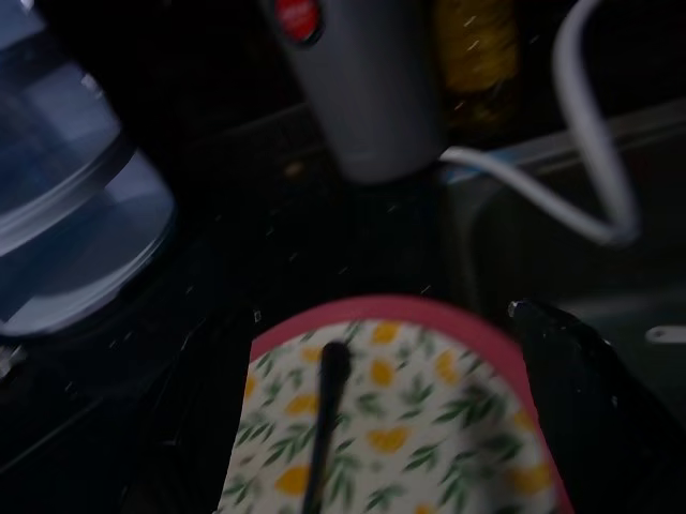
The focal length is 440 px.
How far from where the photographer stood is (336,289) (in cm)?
33.3

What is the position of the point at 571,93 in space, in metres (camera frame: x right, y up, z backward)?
(0.122, 0.090, -0.239)

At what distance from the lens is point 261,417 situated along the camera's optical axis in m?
0.249

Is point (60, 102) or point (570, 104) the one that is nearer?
point (570, 104)

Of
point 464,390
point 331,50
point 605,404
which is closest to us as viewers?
point 605,404

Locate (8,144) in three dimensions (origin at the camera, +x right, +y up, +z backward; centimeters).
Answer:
(-29.5, 9.8, -37.1)

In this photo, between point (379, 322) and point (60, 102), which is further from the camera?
point (60, 102)

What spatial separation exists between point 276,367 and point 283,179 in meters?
0.292

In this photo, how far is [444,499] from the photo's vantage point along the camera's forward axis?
182mm

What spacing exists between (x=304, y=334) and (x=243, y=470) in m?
0.088

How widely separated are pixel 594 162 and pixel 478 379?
5.27 inches

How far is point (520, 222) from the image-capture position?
1.291 feet

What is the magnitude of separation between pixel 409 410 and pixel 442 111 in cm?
27.9

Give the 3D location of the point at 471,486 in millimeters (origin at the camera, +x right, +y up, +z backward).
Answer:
(51, -96, -181)

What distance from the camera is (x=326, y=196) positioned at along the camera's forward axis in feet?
1.468

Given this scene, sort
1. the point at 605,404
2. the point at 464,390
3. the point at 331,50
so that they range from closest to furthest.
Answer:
the point at 605,404 → the point at 464,390 → the point at 331,50

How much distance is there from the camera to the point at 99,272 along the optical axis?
0.438 meters

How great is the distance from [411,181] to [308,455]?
0.271 metres

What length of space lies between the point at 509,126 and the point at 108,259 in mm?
422

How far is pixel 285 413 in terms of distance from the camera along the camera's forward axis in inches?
9.68

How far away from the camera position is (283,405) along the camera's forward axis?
0.250 metres

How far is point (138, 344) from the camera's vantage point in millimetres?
382

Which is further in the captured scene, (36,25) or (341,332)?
(36,25)
